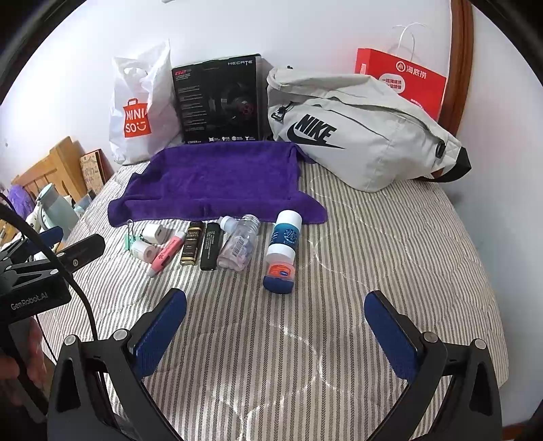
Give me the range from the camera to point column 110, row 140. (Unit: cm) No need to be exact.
43 cm.

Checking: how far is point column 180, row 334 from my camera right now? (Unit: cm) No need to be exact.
20 cm.

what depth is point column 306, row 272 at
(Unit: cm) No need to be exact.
26 cm.

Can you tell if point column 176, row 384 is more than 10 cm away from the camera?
Yes.

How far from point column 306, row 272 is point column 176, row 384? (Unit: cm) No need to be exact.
21 cm.

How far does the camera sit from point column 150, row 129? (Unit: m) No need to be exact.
0.40 m.

